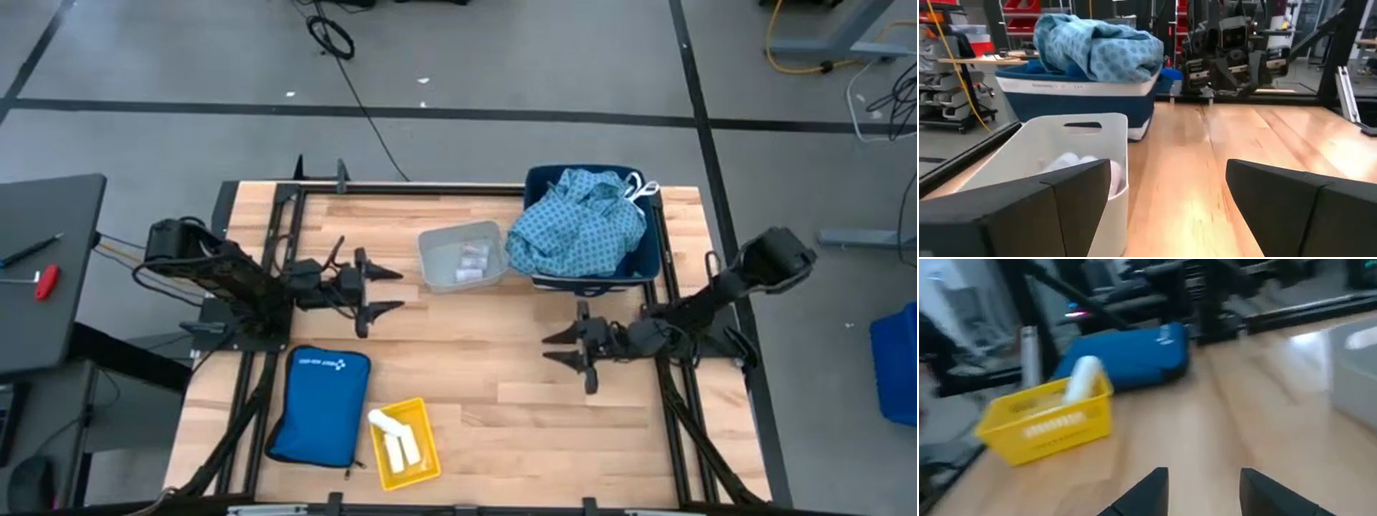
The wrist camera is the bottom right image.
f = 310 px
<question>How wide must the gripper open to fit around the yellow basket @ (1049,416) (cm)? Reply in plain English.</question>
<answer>Probably around 14.5 cm.</answer>
